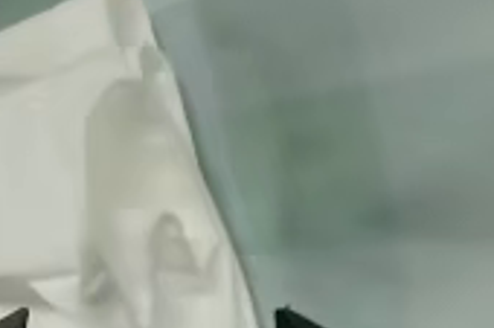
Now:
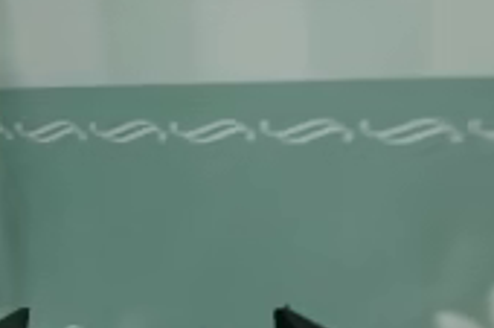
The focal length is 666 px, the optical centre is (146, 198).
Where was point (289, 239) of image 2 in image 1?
out of view
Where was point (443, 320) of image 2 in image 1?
out of view
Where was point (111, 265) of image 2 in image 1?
out of view
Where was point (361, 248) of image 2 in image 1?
out of view
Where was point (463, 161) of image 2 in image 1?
out of view
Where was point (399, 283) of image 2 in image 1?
out of view
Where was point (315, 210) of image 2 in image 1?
out of view
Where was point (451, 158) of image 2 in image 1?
out of view
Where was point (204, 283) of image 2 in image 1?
out of view
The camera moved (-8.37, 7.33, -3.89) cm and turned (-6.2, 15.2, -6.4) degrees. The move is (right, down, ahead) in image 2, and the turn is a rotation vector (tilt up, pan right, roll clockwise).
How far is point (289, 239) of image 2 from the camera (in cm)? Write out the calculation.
Same point in image 1: out of view, so can't triangulate
Depth ≈ 27.1 cm
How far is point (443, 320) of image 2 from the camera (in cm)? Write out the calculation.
Same point in image 1: out of view, so can't triangulate
Depth ≈ 25.9 cm
